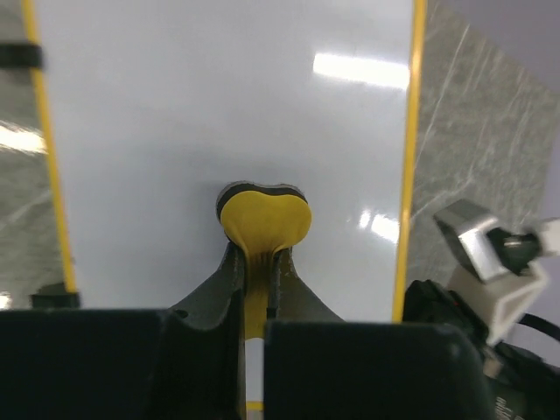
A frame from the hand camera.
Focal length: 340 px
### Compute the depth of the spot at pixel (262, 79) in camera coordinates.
approx. 7.1 inches

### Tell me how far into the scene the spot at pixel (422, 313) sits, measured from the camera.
approx. 8.3 inches

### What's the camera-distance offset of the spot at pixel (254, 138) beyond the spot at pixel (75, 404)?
approx. 6.2 inches

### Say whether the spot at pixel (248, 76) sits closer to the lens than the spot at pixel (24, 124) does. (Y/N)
Y

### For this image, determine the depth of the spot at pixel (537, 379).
approx. 7.9 inches

